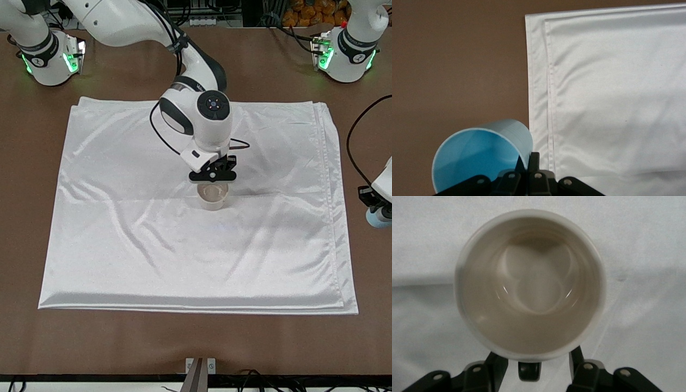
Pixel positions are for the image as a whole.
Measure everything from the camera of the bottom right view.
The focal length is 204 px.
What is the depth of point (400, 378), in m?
0.22
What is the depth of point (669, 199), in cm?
20.6
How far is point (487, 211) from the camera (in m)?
0.21
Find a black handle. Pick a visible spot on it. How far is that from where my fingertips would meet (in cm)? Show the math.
Where the fingertips would meet: pixel (537, 348), depth: about 16.4 cm
Black handle: pixel (529, 371), depth: about 14.4 cm
Ahead = object depth - fingertip depth = 14.4 - 16.4 = -2.0 cm
Right of the fingertips: about -0.5 cm
Down from the fingertips: about 1.0 cm
Total distance = sqrt(ahead^2 + right^2 + down^2) = sqrt((-2.0)^2 + (-0.5)^2 + 1.0^2) = 2.3 cm
